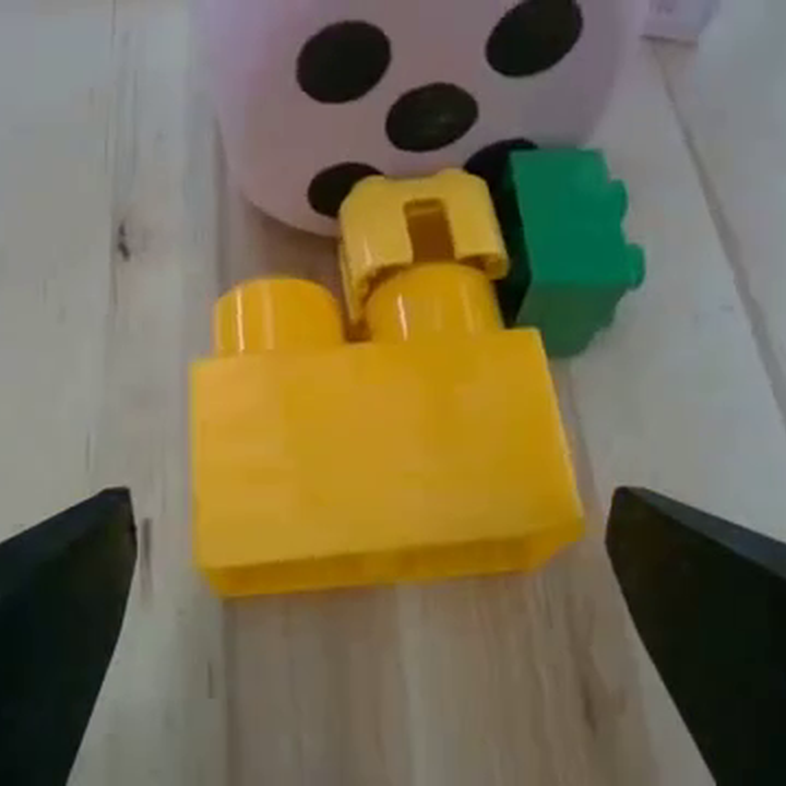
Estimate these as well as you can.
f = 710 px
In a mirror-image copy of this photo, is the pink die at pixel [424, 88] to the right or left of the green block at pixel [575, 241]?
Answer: right
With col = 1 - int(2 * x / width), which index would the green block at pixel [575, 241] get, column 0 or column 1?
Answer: column 0
